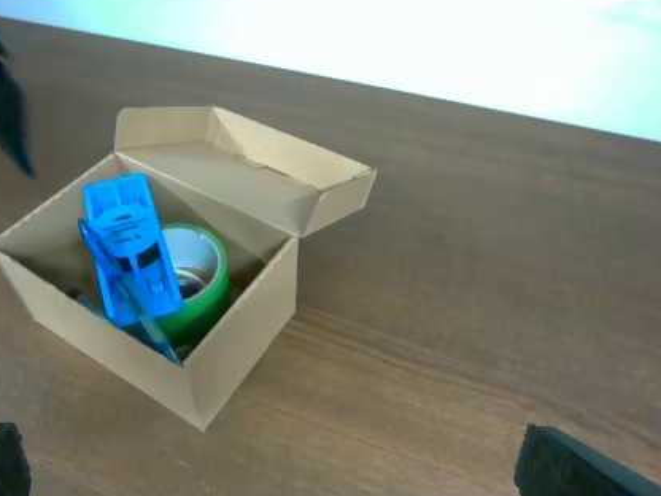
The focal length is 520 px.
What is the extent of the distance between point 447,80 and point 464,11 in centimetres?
8.9

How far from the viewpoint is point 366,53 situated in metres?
0.708

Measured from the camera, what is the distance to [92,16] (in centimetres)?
78.5

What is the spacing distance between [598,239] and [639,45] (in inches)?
9.31

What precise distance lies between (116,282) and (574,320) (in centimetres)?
39.5

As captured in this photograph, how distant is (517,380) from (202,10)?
2.070 ft

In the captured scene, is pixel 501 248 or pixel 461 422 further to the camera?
pixel 501 248

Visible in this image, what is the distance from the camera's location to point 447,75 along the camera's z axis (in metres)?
0.699

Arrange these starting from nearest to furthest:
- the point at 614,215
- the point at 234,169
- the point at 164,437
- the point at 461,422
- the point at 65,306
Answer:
the point at 65,306, the point at 164,437, the point at 461,422, the point at 234,169, the point at 614,215

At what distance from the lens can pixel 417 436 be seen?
1.307 ft

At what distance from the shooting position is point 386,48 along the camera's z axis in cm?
69.5

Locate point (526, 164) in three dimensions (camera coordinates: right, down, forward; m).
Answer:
(0.228, -0.098, 0.635)

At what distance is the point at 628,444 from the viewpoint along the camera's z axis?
0.410 meters

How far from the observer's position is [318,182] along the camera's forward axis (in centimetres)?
51.9

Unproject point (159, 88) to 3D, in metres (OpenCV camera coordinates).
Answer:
(-0.238, -0.222, 0.699)

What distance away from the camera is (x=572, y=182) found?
2.024 ft

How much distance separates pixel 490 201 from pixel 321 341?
0.864 ft

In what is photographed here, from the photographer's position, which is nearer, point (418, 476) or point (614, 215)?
point (418, 476)

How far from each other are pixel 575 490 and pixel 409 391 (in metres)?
0.351

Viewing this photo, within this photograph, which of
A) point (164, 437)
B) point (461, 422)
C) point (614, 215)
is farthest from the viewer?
point (614, 215)

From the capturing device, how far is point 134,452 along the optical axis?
1.207ft

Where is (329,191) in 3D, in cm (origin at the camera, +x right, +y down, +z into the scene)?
(-0.2, -4.4, 41.1)

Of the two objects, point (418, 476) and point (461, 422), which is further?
point (461, 422)
